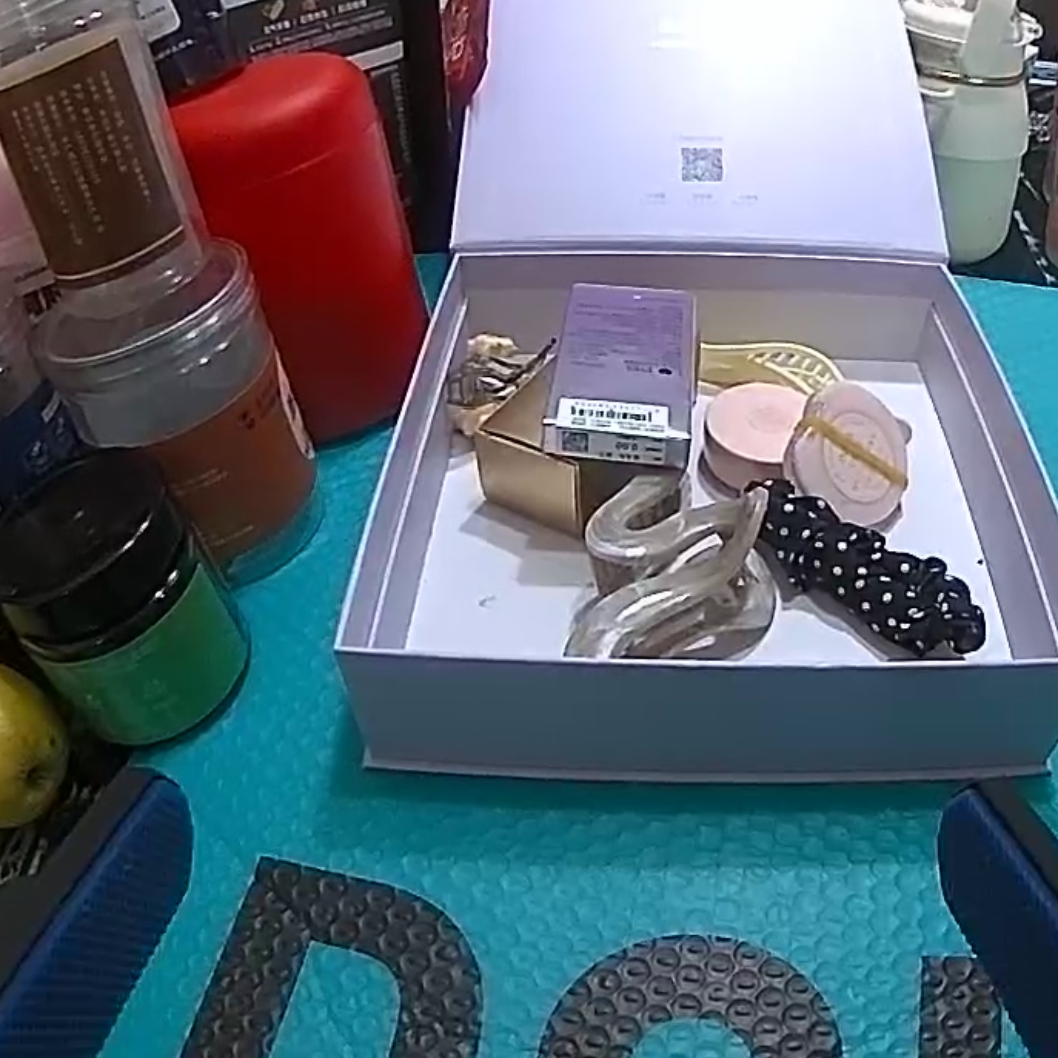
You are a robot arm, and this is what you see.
Were the photo reflected across its vertical midline, where would the black dotted scrunchie end up, left or right?
=> left
Swinging the camera to the left, is the black dotted scrunchie lost from view earlier or later than the middle of the current shot?
=> earlier
If you cut the photo in half but wanted to keep the red canister, which half would you keep, left or right?
=> left
